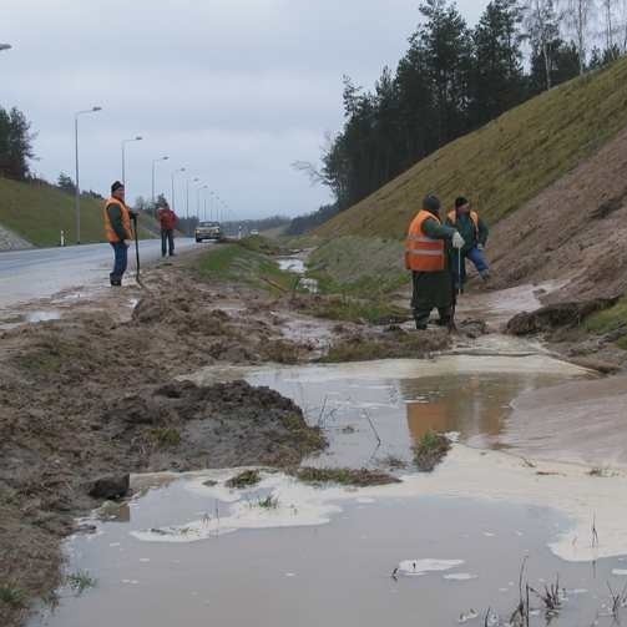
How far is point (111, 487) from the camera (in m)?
5.773
